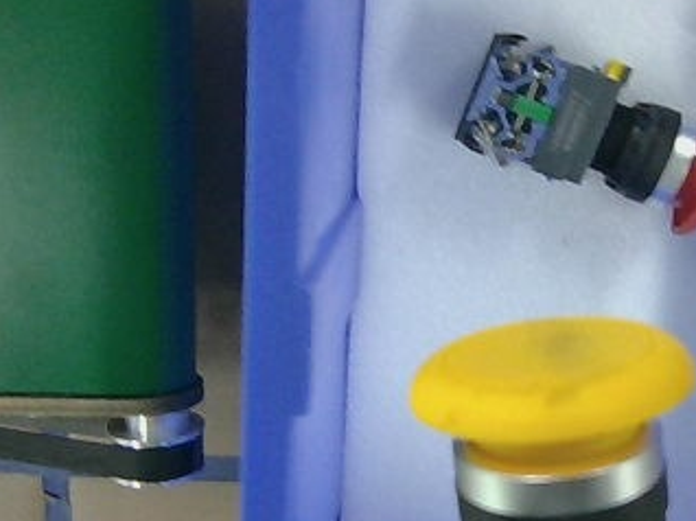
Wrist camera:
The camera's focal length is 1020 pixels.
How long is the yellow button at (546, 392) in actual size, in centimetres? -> 4.1 centimetres
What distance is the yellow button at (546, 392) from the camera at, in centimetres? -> 14.2 centimetres
